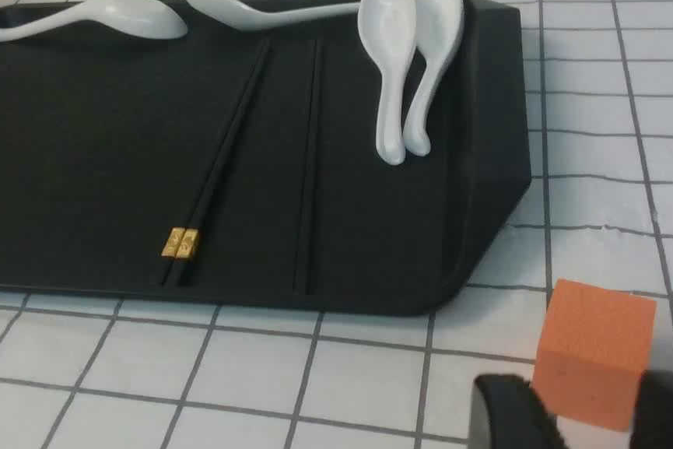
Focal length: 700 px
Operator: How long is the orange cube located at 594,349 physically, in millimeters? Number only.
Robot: 48
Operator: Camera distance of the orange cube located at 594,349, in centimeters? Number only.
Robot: 23.0
